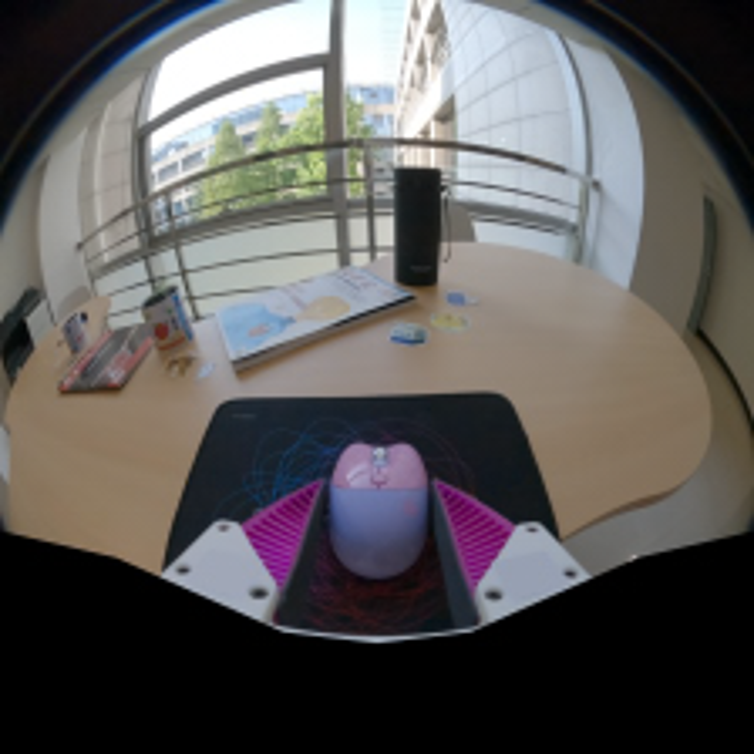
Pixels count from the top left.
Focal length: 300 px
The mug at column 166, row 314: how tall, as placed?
About 83 mm.
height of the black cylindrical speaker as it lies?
About 197 mm.
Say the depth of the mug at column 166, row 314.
About 335 mm.
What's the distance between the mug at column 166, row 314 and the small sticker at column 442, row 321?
About 400 mm.
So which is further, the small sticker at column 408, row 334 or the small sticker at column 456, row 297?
The small sticker at column 456, row 297.
